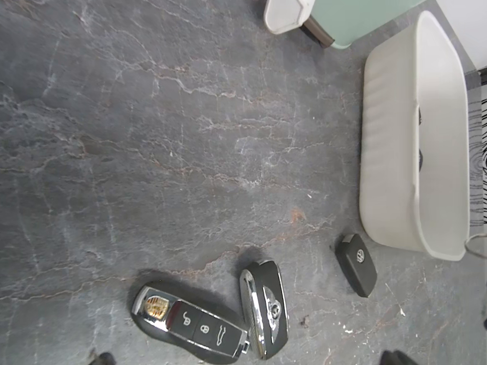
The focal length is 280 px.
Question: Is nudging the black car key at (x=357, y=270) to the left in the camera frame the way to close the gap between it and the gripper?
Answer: yes

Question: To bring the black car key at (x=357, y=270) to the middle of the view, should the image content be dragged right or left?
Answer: left

